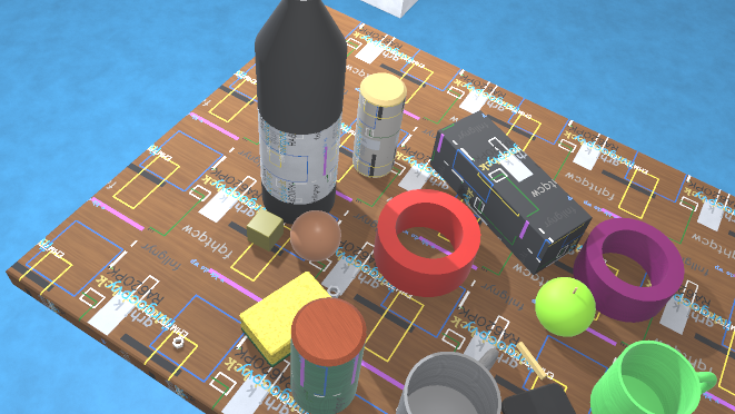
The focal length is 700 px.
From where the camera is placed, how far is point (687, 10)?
91.96 inches

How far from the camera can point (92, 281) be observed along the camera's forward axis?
75.8 cm

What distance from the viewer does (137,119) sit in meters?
1.820

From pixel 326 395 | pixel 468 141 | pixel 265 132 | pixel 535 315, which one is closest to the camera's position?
pixel 326 395

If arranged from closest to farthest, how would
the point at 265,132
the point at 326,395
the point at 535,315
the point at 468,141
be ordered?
the point at 326,395 < the point at 265,132 < the point at 535,315 < the point at 468,141

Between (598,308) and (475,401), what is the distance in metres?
0.193

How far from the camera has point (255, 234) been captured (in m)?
0.785

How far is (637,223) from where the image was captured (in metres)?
0.808

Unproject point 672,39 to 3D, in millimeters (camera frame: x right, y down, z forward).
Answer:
(987, -542, 2230)

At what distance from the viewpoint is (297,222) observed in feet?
2.521

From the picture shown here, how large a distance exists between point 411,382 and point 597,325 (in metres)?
0.241

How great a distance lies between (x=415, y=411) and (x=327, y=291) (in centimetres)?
15.9

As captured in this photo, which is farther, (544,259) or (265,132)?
(544,259)

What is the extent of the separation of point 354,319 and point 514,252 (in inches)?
10.92

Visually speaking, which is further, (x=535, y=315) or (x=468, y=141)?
(x=468, y=141)

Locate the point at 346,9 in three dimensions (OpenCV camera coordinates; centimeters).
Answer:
(-6.6, -61.6, 217.2)

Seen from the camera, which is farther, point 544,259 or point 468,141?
point 468,141

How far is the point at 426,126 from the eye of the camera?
3.083ft

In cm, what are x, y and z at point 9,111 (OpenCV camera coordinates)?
(-90.8, -24.2, 179.9)

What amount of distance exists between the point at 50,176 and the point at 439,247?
121.1 centimetres

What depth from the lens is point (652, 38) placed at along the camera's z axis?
2.224m

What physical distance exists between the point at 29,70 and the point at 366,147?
4.670ft

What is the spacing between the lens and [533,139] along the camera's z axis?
94.2 cm
